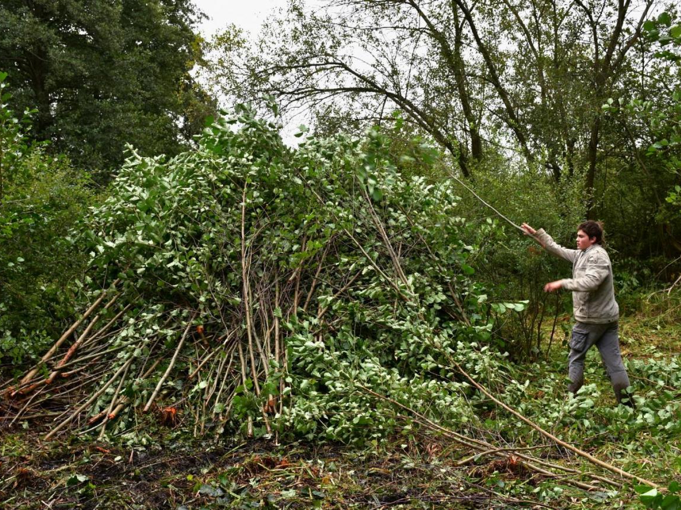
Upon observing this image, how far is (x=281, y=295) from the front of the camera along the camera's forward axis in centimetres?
520

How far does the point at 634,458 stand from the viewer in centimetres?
363

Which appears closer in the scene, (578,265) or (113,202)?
(578,265)

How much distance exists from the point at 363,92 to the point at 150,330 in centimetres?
980

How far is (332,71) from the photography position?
1334 centimetres

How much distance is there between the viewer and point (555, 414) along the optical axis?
412cm

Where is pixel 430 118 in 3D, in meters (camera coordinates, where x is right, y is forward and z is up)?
(1.82, 12.75, 2.78)

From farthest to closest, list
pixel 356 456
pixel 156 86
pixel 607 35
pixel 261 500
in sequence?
1. pixel 156 86
2. pixel 607 35
3. pixel 356 456
4. pixel 261 500

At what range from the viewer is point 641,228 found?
11127 mm

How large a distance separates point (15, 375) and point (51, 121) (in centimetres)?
1476

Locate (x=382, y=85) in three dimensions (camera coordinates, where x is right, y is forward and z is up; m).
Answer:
(0.89, 13.25, 3.60)

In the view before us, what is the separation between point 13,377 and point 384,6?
10.3 meters

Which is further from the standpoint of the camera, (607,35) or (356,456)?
(607,35)

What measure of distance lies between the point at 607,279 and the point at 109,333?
4109 millimetres

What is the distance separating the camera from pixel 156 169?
5.78 m

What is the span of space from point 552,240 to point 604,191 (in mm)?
6692

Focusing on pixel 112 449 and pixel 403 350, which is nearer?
pixel 112 449

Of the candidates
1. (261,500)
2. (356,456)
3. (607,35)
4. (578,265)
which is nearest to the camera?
(261,500)

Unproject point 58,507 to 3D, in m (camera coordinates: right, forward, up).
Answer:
(-1.51, 3.35, -1.35)

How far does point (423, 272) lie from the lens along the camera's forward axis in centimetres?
570

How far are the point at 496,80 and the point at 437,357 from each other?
8.29m

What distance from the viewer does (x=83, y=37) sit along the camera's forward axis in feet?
60.6

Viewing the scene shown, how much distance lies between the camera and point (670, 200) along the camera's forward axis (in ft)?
15.8
